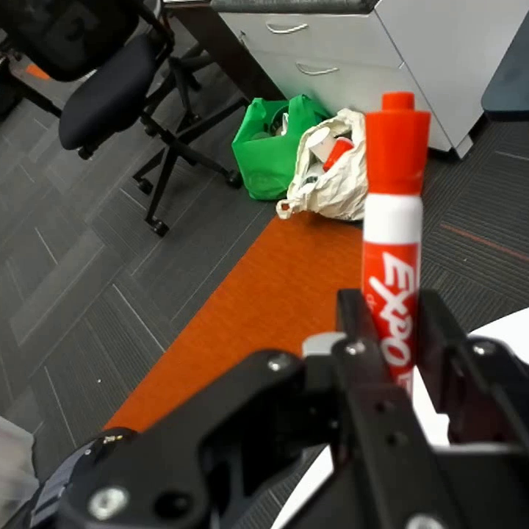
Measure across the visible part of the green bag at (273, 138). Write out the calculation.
Real size ~ 33.7 cm
Endpoints: (246, 187), (298, 95)
Size in the image = sqrt((298 - 246)**2 + (187 - 95)**2) = 106 px
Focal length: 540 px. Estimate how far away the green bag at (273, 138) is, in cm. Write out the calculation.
Depth = focal length * real size / size in the image = 540 * 33.7 / 106 = 171.7 cm
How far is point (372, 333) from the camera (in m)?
0.136
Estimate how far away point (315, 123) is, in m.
1.613
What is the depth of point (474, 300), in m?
1.187
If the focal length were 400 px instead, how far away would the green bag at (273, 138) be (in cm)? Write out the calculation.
Depth = focal length * real size / size in the image = 400 * 33.7 / 106 = 127.2 cm
